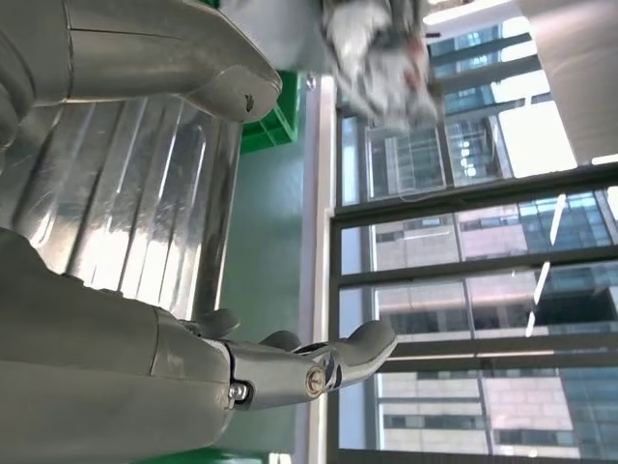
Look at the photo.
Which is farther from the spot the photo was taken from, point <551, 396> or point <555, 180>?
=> Point <555, 180>.
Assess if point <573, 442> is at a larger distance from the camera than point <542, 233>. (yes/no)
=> No.
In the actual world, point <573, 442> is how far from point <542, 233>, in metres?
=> 1.26 meters.
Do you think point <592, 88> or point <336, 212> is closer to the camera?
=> Point <592, 88>.
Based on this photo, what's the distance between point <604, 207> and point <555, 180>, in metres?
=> 0.33 meters.
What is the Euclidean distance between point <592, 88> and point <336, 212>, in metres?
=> 1.84 meters.
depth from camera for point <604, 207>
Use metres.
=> 2.77 meters.
